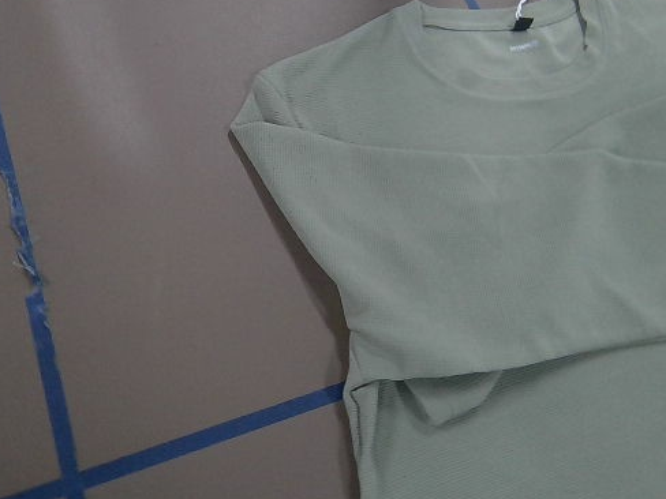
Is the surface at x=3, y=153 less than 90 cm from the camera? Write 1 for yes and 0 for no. 1
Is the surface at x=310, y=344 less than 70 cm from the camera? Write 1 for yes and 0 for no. 1
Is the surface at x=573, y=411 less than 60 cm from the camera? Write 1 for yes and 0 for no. 1
